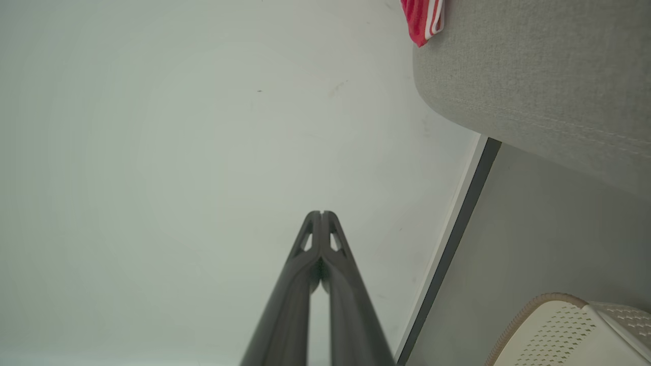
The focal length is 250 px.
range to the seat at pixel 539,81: 17 cm
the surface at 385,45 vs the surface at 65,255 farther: The surface at 65,255
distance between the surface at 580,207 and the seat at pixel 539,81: 41 cm
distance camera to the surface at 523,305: 53 cm
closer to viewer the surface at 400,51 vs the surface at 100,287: The surface at 400,51
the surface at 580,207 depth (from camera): 42 cm
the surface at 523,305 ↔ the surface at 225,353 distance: 99 cm
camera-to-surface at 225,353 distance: 94 cm
